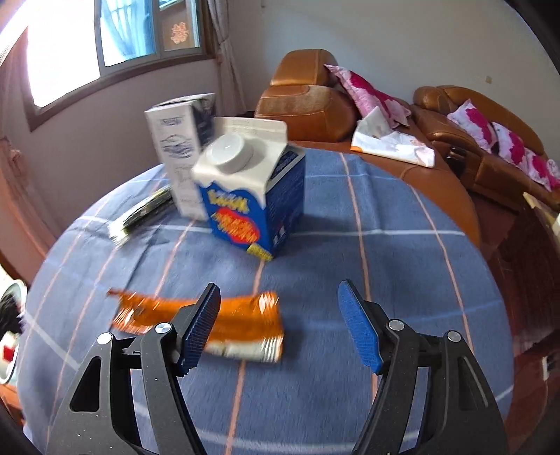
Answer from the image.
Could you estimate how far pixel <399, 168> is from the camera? 71.2 centimetres
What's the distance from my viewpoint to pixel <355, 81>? 92.0 centimetres
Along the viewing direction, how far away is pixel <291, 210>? 18.7 centimetres
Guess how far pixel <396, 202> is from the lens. 22.2 centimetres
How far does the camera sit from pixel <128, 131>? 109.4 centimetres
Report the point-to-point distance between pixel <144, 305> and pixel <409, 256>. 22.9 centimetres
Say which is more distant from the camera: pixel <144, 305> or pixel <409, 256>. pixel <409, 256>
